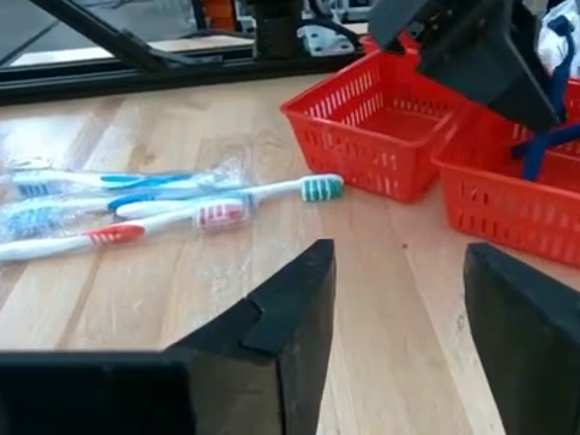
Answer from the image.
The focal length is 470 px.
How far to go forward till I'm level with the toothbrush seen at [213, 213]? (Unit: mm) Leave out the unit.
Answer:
185
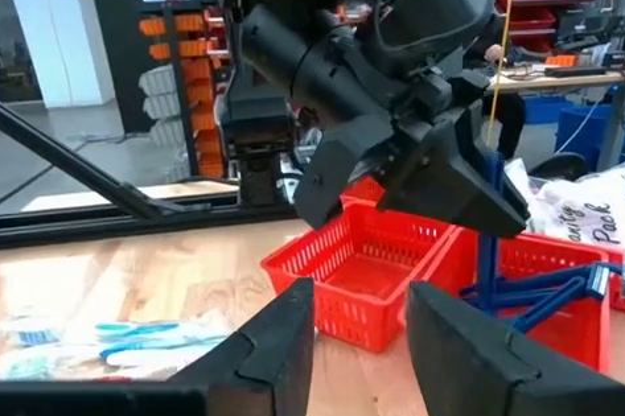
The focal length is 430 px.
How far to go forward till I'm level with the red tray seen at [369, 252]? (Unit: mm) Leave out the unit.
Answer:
313
